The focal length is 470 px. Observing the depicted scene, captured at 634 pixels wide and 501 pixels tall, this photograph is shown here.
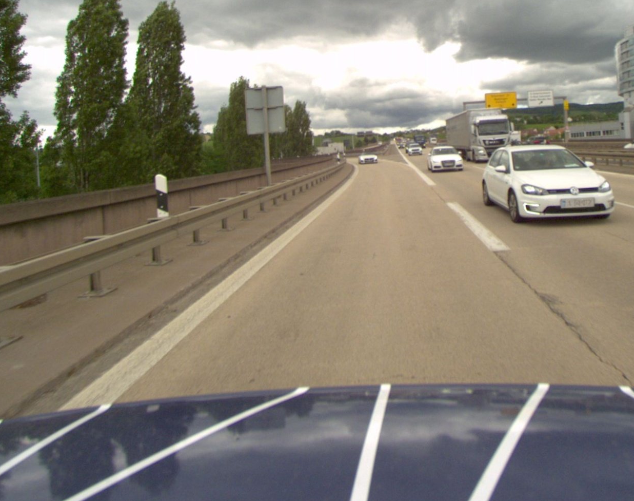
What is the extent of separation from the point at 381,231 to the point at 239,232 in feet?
9.46

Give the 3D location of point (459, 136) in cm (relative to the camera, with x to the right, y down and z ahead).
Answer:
(1248, -964, 3808)

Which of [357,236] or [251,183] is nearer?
[357,236]

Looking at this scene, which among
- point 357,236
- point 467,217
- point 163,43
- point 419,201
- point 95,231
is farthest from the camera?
point 163,43

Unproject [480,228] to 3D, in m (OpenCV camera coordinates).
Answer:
(3.14, -0.39, 8.62)

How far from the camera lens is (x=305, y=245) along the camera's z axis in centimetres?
854

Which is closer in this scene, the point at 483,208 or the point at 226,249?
the point at 226,249

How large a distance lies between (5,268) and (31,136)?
15845 mm

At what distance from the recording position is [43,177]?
26.3m

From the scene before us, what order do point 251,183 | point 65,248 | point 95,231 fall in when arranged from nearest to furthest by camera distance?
point 65,248 < point 95,231 < point 251,183

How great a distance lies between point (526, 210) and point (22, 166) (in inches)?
707

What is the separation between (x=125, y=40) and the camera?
27.4m

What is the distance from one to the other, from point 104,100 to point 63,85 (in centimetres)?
212

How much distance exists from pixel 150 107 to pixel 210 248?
33.4m

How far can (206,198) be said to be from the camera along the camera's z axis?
11089 mm

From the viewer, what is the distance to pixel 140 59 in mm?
35174

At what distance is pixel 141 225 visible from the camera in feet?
27.6

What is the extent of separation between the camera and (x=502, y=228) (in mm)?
8495

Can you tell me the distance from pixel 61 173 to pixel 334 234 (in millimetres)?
22179

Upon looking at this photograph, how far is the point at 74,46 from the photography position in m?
26.7

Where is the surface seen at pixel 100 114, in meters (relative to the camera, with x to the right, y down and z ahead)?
(-11.48, -7.46, 26.34)

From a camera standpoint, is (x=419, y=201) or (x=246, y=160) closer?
(x=419, y=201)

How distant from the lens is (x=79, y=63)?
2664 cm
